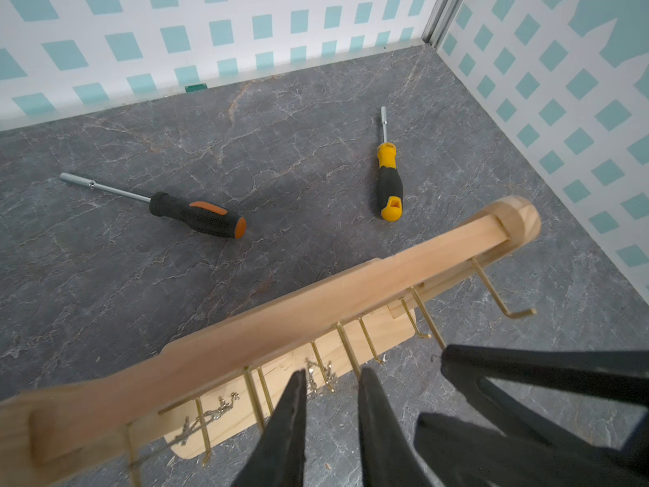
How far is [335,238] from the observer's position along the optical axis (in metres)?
0.33

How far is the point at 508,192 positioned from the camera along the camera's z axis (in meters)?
0.41

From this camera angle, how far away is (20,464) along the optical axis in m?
0.08

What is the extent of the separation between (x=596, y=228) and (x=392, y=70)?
0.43 meters

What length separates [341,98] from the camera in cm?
42.6

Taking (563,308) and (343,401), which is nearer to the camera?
(343,401)

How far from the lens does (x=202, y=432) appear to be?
0.748 ft

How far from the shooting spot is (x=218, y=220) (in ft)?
0.92

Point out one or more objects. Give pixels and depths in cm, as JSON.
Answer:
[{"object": "orange-capped screwdriver", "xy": [195, 215], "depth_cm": 28.1}, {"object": "worktop", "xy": [107, 274], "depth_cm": 27.3}, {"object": "yellow screwdriver", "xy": [389, 181], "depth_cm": 34.5}]

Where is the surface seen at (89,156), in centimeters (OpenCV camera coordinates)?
(-26.7, -9.3, 31.5)

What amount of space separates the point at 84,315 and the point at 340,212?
275mm

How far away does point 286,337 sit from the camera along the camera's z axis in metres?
0.11

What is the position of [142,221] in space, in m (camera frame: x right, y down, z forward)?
(-0.196, -0.023, 0.298)

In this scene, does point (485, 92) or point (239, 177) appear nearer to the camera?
point (239, 177)

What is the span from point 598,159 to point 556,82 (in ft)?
0.43

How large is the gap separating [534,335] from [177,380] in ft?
1.26

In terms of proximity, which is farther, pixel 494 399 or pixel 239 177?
pixel 239 177

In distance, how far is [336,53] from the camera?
49.7 cm
